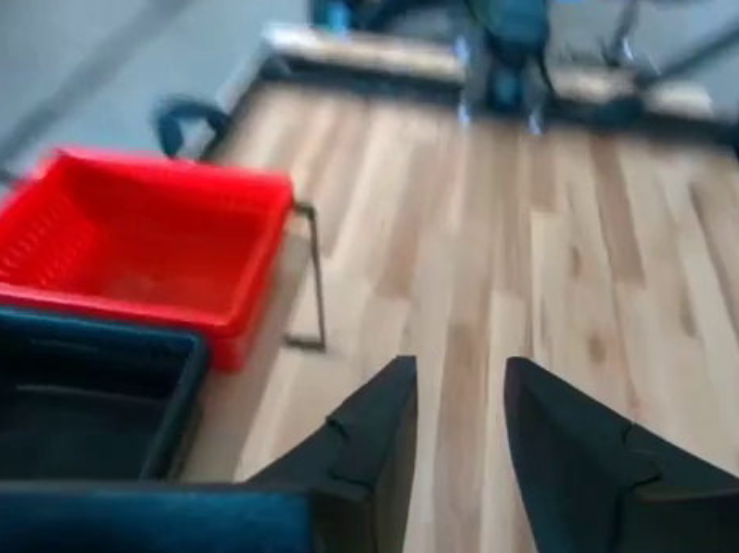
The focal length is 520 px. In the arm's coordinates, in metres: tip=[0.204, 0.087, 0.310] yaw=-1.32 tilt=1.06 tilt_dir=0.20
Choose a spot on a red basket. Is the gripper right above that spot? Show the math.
Red basket: pixel (128, 238)
Where the gripper would land: below the image
Error right in the image ~ -0.206 m
Error up in the image ~ 0.210 m
Image right, in the arm's axes = (cos(yaw), sin(yaw)) = (cos(-1.32), sin(-1.32)) = (0.248, -0.969)
Image up, in the arm's axes = (-sin(yaw), cos(yaw)) = (0.969, 0.248)
Move = error right * image right + error up * image up = -0.206 * (0.248, -0.969) + 0.210 * (0.969, 0.248) = (0.152, 0.252) m
Target = tip + move = (0.204, 0.087) + (0.152, 0.252) = (0.356, 0.339) m
Distance to move = sqrt(0.152**2 + 0.252**2) = 0.294 m
Lined up (within 0.02 m)? 0.294 >= 0.02, so no
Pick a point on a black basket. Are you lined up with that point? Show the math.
Black basket: pixel (51, 397)
Where the gripper would land: below the image
Error right in the image ~ -0.209 m
Error up in the image ~ 0.089 m
Image right, in the arm's axes = (cos(yaw), sin(yaw)) = (cos(-1.32), sin(-1.32)) = (0.248, -0.969)
Image up, in the arm's axes = (-sin(yaw), cos(yaw)) = (0.969, 0.248)
Move = error right * image right + error up * image up = -0.209 * (0.248, -0.969) + 0.089 * (0.969, 0.248) = (0.034, 0.225) m
Target = tip + move = (0.204, 0.087) + (0.034, 0.225) = (0.238, 0.312) m
Distance to move = sqrt(0.034**2 + 0.225**2) = 0.228 m
Lined up (within 0.02 m)? 0.228 >= 0.02, so no
